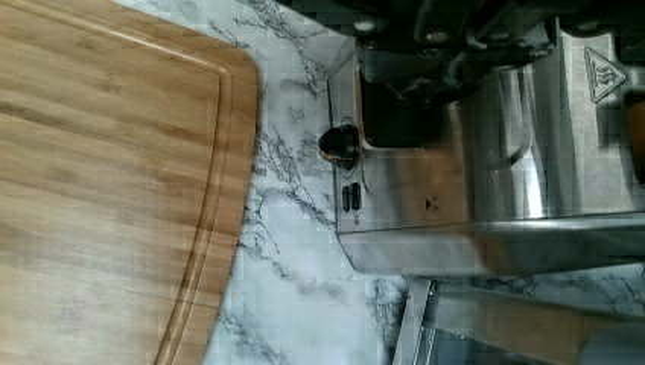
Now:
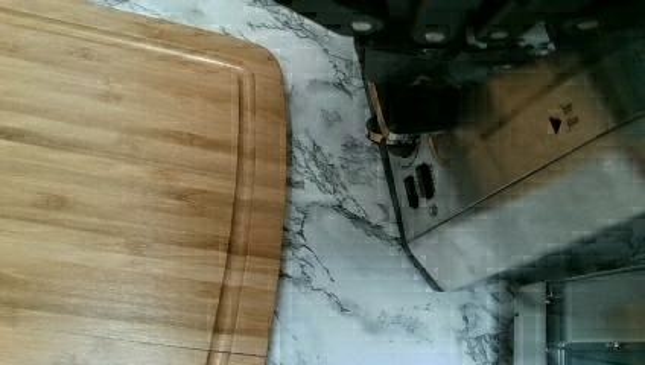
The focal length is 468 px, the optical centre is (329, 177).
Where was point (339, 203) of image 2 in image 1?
[293, 190]
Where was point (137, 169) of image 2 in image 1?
[130, 153]
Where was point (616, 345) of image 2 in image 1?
[462, 338]
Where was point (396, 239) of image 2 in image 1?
[333, 224]
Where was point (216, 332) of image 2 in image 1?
[183, 287]
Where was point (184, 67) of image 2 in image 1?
[175, 66]
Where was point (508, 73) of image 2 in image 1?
[410, 155]
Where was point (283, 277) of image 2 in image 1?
[240, 246]
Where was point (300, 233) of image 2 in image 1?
[257, 212]
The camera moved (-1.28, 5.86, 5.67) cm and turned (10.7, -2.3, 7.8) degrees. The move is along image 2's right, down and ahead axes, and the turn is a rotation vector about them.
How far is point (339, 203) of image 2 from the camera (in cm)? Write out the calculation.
Match in image 1: (293, 190)
Lens distortion: small
Without the rotation = (293, 190) rotated by (-10.7, 2.3, -7.8) degrees = (319, 282)
Disparity in y = 282 − 203 = 79 px
Pixels from centre = 282 − 177 = 105 px
Depth = (focal length × move down − pixels from centre × move ahead) / disparity = (468 × 5.86 − 105 × 5.67) / 79 = (2742.48 − 595.35) / 79 = 2147.13 / 79 = 27.2 cm
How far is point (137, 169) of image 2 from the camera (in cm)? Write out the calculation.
Match in image 1: (130, 153)
Lens distortion: small
Without the rotation = (130, 153) rotated by (-10.7, 2.3, -7.8) degrees = (154, 266)
Disparity in y = 266 − 169 = 97 px
Pixels from centre = 266 − 177 = 89 px
Depth = (focal length × move down − pixels from centre × move ahead) / disparity = (468 × 5.86 − 89 × 5.67) / 97 = (2742.48 − 504.63) / 97 = 2237.85 / 97 = 23.1 cm
